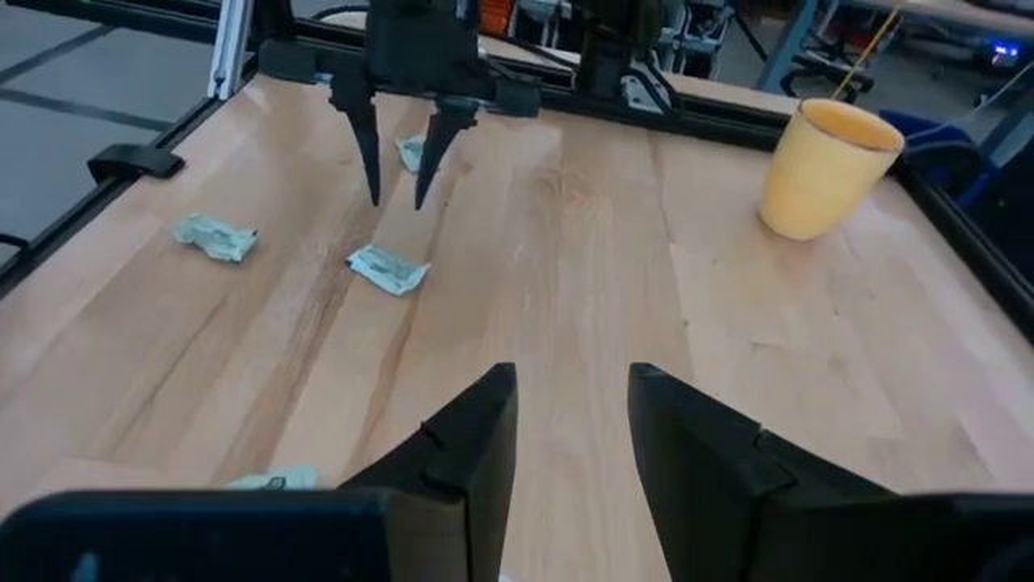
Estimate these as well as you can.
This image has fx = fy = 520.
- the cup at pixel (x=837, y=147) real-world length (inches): 5
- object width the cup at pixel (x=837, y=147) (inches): 3
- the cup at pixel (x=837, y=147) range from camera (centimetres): 41
